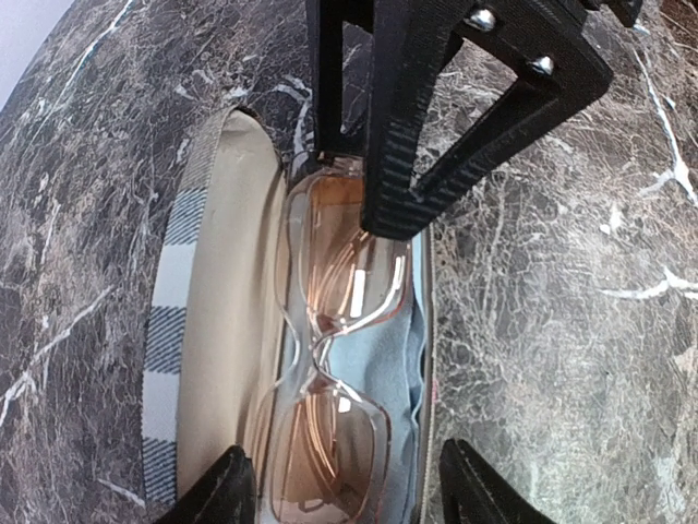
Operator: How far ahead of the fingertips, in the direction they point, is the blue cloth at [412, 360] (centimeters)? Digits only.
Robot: 3.5
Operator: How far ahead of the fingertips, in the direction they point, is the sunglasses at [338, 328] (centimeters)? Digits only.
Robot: 4.2
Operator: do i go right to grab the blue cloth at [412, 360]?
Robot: yes
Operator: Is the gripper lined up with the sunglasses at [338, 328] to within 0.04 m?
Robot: yes
